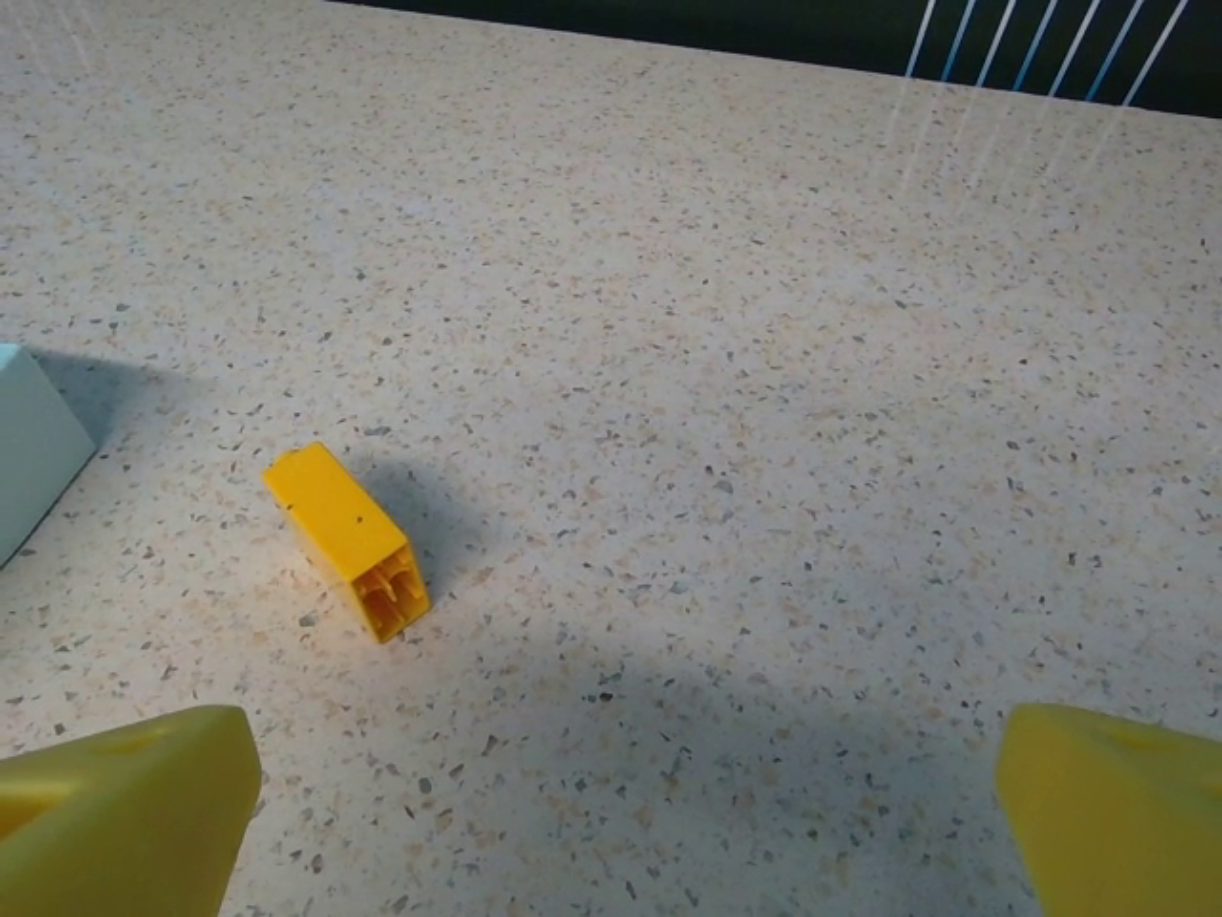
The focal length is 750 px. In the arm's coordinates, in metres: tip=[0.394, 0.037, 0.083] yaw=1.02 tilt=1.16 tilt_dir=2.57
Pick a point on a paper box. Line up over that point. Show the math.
Paper box: pixel (29, 449)
Going straight down, the gripper lands at: (605, 874)
Offset right in the image ≈ -0.147 m
Offset up in the image ≈ 0.089 m
Image right, in the arm's axes = (cos(yaw), sin(yaw)) = (cos(1.02), sin(1.02)) = (0.523, 0.852)
Image up, in the arm's axes = (-sin(yaw), cos(yaw)) = (-0.852, 0.523)
Move = offset right × image right + offset up × image up = -0.147 × (0.523, 0.852) + 0.089 × (-0.852, 0.523) = (-0.153, -0.079) m
New position = tip + move = (0.394, 0.037) + (-0.153, -0.079) = (0.241, -0.042) m
Length of the move = √((-0.153)² + (-0.079)²) = 0.172 m
Lined up already (within 0.02 m)? 0.172 ≥ 0.02, so no
